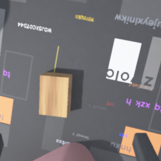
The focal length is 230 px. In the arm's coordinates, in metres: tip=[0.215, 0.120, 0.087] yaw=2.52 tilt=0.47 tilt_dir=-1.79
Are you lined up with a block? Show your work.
Block: pixel (55, 94)
Going straight down, the gripper lands at: (93, 81)
Offset right in the image ≈ -0.039 m
Offset up in the image ≈ -0.011 m
Image right, in the arm's axes = (cos(yaw), sin(yaw)) = (cos(2.52), sin(2.52)) = (-0.813, 0.582)
Image up, in the arm's axes = (-sin(yaw), cos(yaw)) = (-0.582, -0.813)
Move = offset right × image right + offset up × image up = -0.039 × (-0.813, 0.582) + (-0.011) × (-0.582, -0.813) = (0.038, -0.014) m
Goal = tip + move = (0.215, 0.120) + (0.038, -0.014) = (0.253, 0.106) m
Length of the move = √(0.038² + (-0.014)²) = 0.040 m
Lined up (within 0.02 m)? 0.040 ≥ 0.02, so no
